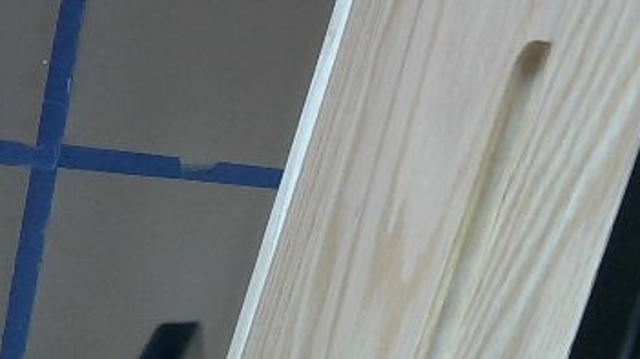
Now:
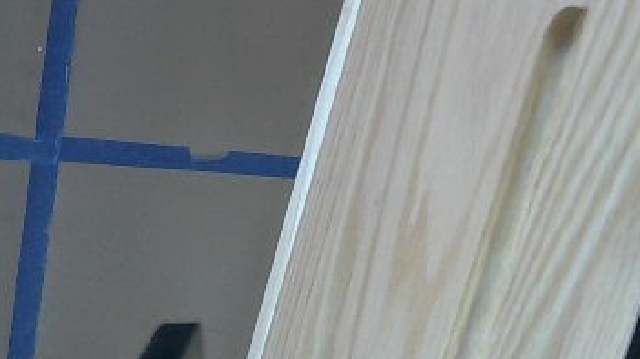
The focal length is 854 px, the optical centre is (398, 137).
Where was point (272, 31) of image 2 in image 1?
[261, 51]
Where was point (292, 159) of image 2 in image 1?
[276, 171]
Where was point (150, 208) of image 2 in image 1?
[141, 214]
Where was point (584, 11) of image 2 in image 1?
[549, 45]
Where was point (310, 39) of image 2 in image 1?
[296, 59]
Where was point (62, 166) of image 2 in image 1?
[61, 172]
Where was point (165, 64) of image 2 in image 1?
[160, 79]
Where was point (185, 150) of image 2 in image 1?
[176, 160]
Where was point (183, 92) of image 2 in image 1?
[176, 105]
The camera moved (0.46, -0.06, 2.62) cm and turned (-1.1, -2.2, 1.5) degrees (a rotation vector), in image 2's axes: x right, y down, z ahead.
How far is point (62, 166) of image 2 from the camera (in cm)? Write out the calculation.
Same point in image 1: (61, 172)
Lens distortion: small
With the camera's turn undone = (61, 172) rotated by (1.1, 2.2, -1.5) degrees = (99, 163)
Disparity in x = 99 - 62 = 37 px
Pixels from centre = 99 - 398 = -299 px
Depth = (focal length * move right - pixels from centre * move ahead) / disparity = (854 * 0.46 - (-299) * 2.62) / 37 = (392.84 - (-783.38)) / 37 = 1176.22 / 37 = 31.8 cm
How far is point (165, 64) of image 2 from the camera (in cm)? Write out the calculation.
Same point in image 1: (160, 79)
Lens distortion: small
With the camera's turn undone = (160, 79) rotated by (1.1, 2.2, -1.5) degrees = (193, 69)
Disparity in x = 193 - 165 = 28 px
Pixels from centre = 193 - 398 = -205 px
Depth = (focal length * move right - pixels from centre * move ahead) / disparity = (854 * 0.46 - (-205) * 2.62) / 28 = (392.84 - (-537.1)) / 28 = 929.94 / 28 = 33.2 cm
